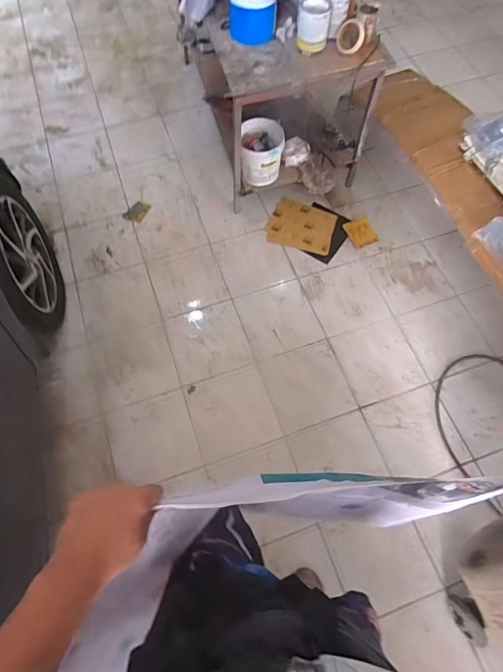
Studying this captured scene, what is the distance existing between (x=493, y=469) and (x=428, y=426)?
0.295m

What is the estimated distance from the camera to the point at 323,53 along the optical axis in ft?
4.537

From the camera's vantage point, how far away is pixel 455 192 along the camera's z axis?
62.75 inches

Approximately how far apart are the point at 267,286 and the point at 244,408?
1.737ft

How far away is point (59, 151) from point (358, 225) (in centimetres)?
153.9

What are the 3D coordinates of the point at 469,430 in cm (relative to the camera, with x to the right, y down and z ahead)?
(78.4, 33.9, 142.8)

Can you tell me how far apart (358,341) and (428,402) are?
33.8 centimetres

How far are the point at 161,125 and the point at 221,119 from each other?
361mm

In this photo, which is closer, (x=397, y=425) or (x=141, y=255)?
(x=397, y=425)

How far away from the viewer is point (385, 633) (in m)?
1.185

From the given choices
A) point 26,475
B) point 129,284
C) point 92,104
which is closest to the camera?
point 26,475

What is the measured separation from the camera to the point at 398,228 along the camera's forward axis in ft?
5.961

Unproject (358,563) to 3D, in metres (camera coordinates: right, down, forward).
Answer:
(0.337, 0.717, 1.251)

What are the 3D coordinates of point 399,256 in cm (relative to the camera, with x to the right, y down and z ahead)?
(66.1, -35.4, 177.3)

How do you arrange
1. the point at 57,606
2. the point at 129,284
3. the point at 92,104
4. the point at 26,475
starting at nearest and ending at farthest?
the point at 57,606, the point at 26,475, the point at 129,284, the point at 92,104

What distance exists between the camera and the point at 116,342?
60.85 inches

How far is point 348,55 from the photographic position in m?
1.381

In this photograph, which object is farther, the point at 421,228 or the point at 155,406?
the point at 421,228

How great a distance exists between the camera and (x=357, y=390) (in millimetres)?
1477

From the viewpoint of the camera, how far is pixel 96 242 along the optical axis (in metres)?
1.748

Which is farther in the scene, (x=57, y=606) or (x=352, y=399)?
(x=352, y=399)

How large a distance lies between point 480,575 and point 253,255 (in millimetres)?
1333

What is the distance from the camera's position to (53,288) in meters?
1.500
